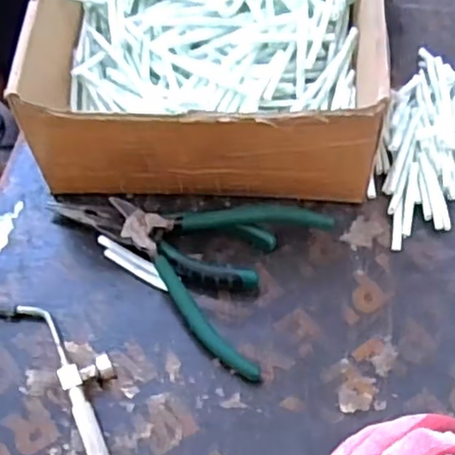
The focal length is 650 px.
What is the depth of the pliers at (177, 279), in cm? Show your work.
Edge pixels: (58, 217), (334, 219)
Actual size across the line of sight ≈ 18.9 cm
Size in pixels = √((334 − 58)² + (219 − 217)²) = 276 px
Distance from the camera = focal length × actual size / size in pixels = 650 × 18.9 / 276 = 44.5 cm
